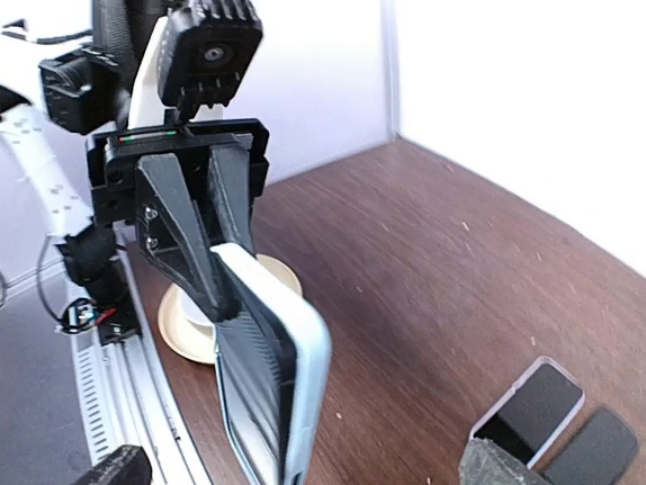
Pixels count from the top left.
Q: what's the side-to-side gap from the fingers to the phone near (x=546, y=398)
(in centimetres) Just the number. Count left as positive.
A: -27.4
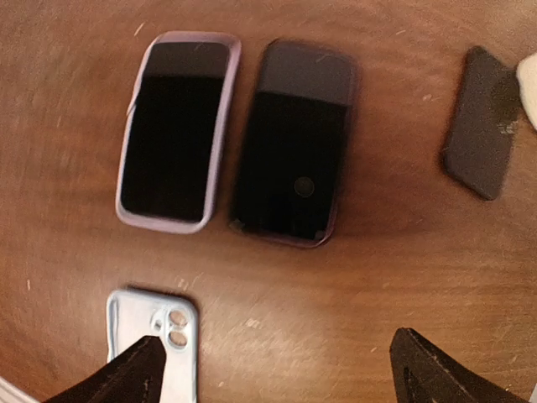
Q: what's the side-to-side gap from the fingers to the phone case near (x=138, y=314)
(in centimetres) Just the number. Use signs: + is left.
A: 10.8
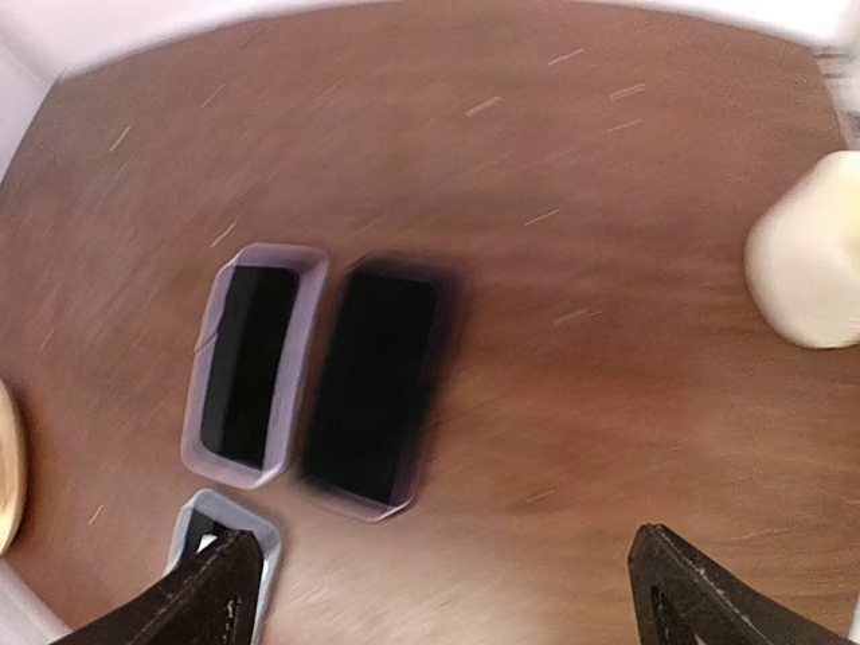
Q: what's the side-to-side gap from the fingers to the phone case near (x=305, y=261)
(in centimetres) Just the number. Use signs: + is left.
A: 8.9
